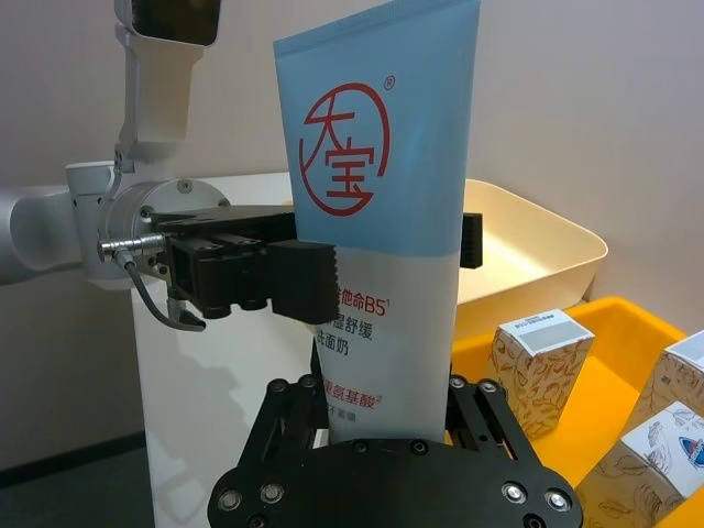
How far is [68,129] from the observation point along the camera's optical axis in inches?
25.34

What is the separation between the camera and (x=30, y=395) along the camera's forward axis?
82.0 centimetres

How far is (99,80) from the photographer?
62.6cm

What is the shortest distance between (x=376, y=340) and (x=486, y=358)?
0.801 ft

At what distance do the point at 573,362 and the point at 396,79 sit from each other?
0.896 ft

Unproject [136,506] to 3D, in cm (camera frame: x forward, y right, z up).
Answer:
(87.4, -44.3, -49.6)

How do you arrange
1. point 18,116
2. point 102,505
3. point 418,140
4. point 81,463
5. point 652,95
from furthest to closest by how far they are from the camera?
point 81,463 > point 102,505 > point 18,116 > point 652,95 > point 418,140

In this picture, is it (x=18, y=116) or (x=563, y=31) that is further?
(x=18, y=116)

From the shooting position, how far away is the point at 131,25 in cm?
18.8

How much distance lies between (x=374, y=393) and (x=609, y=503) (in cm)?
19.3

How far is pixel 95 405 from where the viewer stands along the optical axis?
0.90 metres

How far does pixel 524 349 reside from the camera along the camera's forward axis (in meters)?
0.28

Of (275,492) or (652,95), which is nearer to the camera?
(275,492)

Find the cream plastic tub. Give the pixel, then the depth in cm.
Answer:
[528,235], 58.4 cm

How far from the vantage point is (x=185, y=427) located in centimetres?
32.6

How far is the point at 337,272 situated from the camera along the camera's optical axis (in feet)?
0.42

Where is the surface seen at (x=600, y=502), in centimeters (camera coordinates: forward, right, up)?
(24.1, 13.8, -13.4)

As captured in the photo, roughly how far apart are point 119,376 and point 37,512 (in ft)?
1.02
